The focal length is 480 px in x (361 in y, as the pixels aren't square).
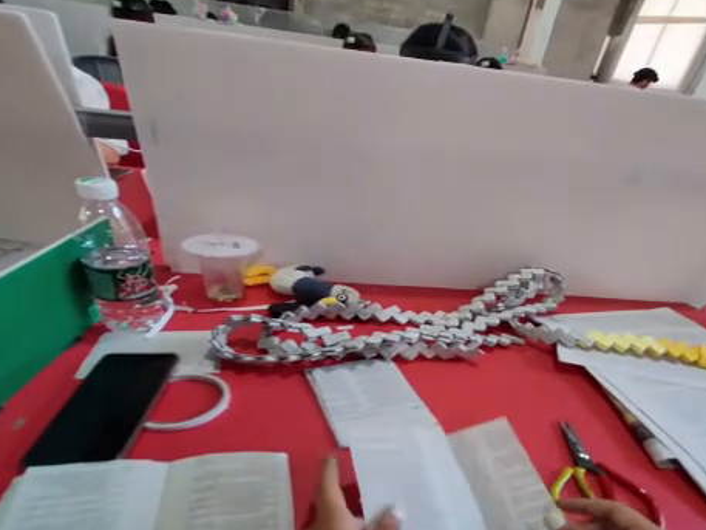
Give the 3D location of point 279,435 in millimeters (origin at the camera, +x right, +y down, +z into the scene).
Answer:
(-67, 211, 445)

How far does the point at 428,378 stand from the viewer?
53.5cm

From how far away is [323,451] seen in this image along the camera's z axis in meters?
0.43

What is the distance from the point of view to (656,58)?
181.45 inches

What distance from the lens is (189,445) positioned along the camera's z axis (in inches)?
17.14

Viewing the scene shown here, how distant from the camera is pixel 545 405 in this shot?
0.48 m

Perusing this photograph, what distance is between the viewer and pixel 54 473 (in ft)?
1.27

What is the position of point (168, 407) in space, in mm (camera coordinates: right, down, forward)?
(-172, 183, 480)

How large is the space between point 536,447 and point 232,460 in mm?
278

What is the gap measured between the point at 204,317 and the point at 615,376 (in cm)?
51.8

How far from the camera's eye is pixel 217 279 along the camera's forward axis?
0.69 metres

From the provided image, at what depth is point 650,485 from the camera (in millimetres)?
381

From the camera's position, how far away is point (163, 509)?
1.203 ft

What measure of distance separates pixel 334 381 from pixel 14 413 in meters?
0.28

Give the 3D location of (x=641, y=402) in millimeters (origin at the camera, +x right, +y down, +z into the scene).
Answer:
(325, 205, 484)
